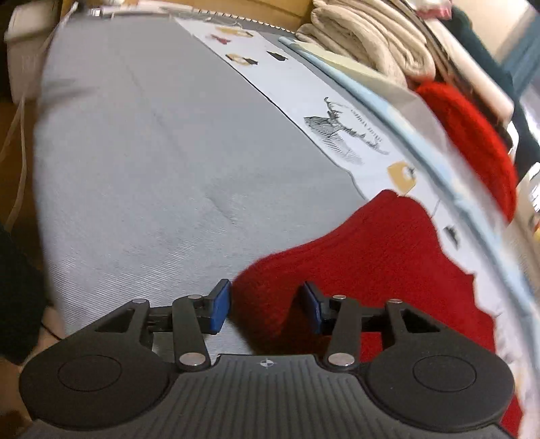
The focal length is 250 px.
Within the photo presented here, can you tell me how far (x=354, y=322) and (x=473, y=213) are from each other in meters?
0.76

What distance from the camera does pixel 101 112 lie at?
218 millimetres

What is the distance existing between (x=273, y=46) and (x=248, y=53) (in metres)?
0.21

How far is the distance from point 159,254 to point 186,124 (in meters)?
0.17

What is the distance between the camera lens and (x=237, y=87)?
1.206 ft

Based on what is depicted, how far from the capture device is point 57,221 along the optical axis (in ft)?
0.46

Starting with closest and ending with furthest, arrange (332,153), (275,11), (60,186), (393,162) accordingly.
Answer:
(60,186) < (332,153) < (393,162) < (275,11)

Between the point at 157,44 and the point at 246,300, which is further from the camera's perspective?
the point at 157,44

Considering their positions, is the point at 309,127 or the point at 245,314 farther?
the point at 309,127

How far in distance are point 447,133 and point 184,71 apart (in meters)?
0.80

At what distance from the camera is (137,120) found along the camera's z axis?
0.23 metres

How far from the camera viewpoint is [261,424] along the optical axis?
0.04m

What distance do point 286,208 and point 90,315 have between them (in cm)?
19.4

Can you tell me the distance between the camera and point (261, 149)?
0.29m

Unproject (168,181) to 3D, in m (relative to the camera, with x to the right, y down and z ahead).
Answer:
(-0.087, -0.041, 0.207)

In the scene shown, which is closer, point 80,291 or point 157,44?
point 80,291

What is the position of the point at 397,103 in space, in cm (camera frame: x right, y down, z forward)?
(42.7, -40.9, 68.2)

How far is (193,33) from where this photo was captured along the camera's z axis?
479 millimetres

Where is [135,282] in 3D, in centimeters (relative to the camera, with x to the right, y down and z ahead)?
(-8.7, 3.6, 14.7)

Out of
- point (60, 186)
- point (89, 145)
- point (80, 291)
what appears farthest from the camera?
point (89, 145)

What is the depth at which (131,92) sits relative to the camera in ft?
0.84

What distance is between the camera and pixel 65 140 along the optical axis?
17.7 centimetres
